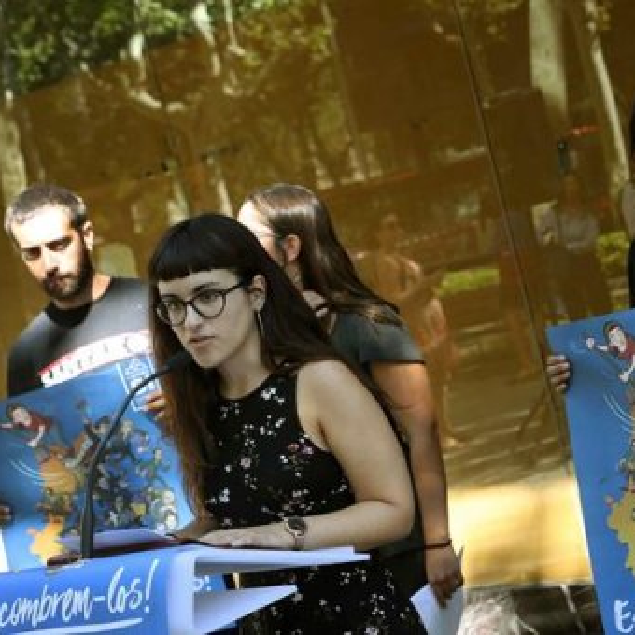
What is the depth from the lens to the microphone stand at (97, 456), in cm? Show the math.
Edges: (168, 359), (81, 558)
True size across the line of sight ≈ 34.8 cm
Size in pixels = sqrt((168 - 81)^2 + (558 - 359)^2) = 217 px
Focal length ≈ 1810 px
Distance from the camera = focal length * true size / size in pixels = 1810 * 34.8 / 217 = 290.3 cm
